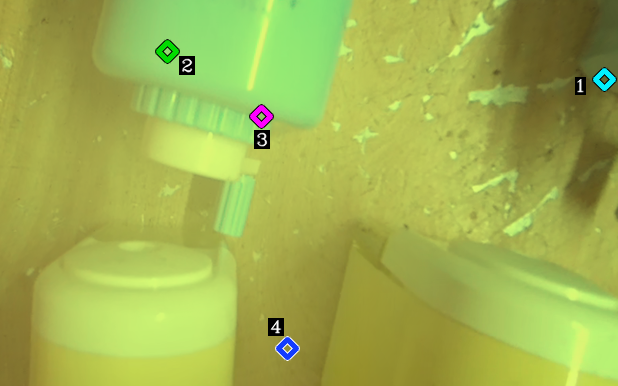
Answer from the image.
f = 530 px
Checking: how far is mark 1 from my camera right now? 19.3 cm
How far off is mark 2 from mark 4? 12.1 cm
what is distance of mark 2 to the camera 10.2 cm
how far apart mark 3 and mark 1 13.1 cm
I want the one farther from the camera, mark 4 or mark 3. Mark 4
